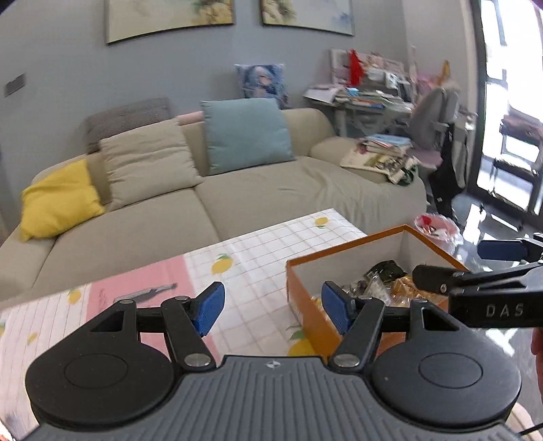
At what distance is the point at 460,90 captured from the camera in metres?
1.471

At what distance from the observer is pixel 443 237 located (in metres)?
0.930

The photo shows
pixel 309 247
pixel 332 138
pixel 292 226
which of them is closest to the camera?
pixel 309 247

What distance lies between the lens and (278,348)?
16.18 inches

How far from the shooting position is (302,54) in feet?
4.834

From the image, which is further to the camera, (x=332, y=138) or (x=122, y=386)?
(x=332, y=138)

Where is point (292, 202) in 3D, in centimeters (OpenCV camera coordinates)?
(6.9, -9.0, 90.3)

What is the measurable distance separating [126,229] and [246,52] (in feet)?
4.222

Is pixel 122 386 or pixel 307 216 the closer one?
pixel 122 386

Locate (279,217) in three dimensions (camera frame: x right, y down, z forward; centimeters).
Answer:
(2.1, -3.1, 83.8)

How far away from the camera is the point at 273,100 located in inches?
53.38

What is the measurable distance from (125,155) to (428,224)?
150.4 cm

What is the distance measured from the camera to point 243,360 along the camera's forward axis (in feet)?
0.200

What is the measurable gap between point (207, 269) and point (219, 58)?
4.369 ft

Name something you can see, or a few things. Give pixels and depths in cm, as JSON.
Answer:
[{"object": "orange-rimmed box", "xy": [343, 253], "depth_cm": 48.0}]

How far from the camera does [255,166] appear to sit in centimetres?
127.5

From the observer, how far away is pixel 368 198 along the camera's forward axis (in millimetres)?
988

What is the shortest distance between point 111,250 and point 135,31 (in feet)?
4.106
